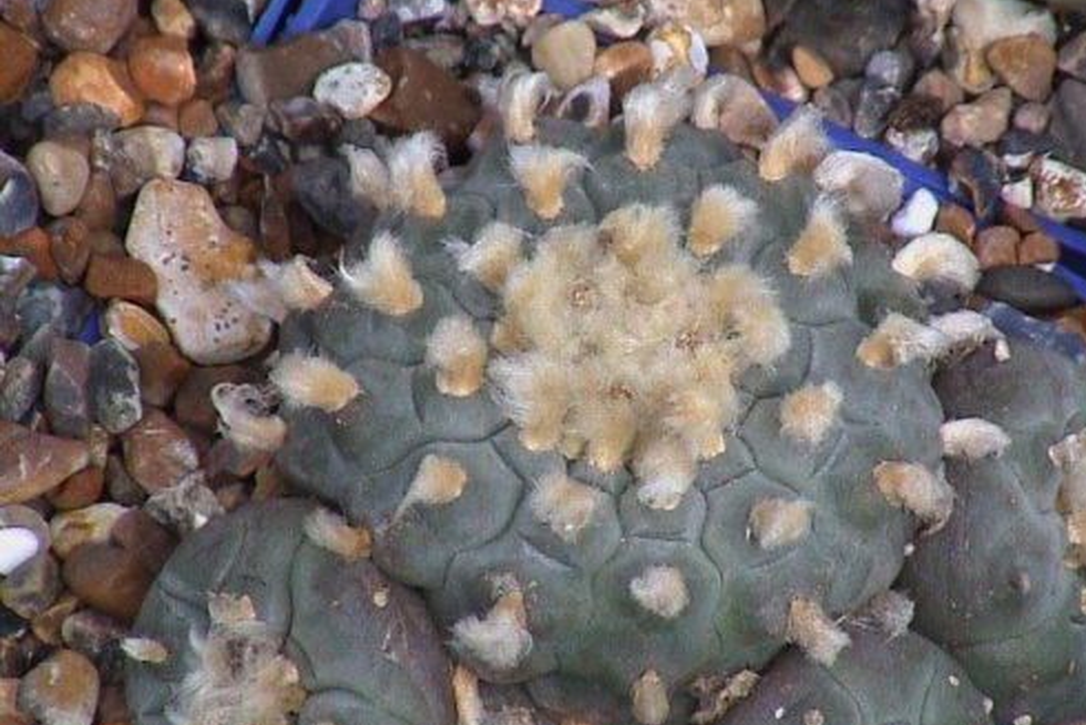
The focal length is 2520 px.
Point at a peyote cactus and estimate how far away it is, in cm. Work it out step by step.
Position in the image: (621, 406)
Opposite edges: (295, 313), (947, 499)
Span in pixels = √((947 − 295)² + (499 − 313)²) = 678 px
Real span ≈ 9.0 cm
Distance = focal length × real span / span in pixels = 2520 × 9.0 / 678 = 33.5 cm
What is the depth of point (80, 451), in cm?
38.0
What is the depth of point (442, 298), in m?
0.339
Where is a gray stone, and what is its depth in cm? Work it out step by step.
Position in the image: (114, 386)
Opposite edges: (107, 338), (118, 433)
Span in pixels = √((118 − 107)² + (433 − 338)²) = 96 px
Real span ≈ 1.5 cm
Distance = focal length × real span / span in pixels = 2520 × 1.5 / 96 = 39.4 cm
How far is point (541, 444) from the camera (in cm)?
32.7
